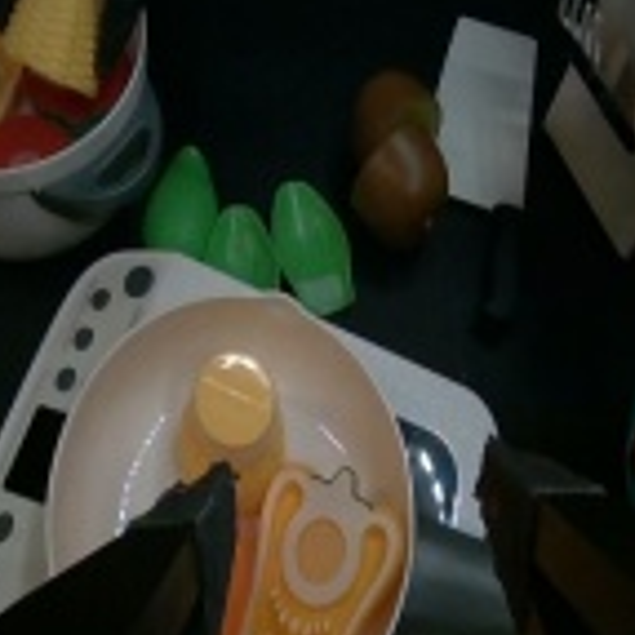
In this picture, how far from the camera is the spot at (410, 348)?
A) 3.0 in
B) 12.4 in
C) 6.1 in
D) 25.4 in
B)
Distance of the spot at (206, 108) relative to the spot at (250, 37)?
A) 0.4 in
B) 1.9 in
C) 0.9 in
B)
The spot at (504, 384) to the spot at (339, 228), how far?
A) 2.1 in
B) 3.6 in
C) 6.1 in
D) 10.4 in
B)
